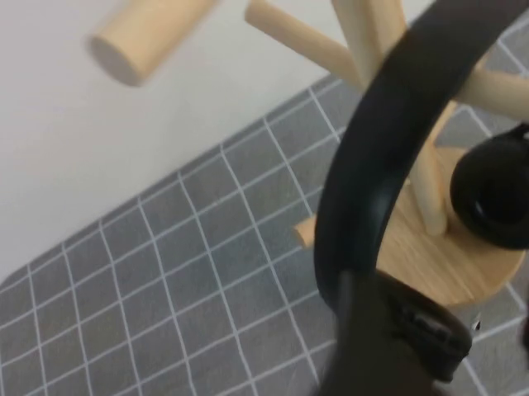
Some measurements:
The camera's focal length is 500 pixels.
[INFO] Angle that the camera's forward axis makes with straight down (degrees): 34
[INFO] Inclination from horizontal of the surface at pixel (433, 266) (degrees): 0
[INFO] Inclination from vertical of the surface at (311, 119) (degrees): 90
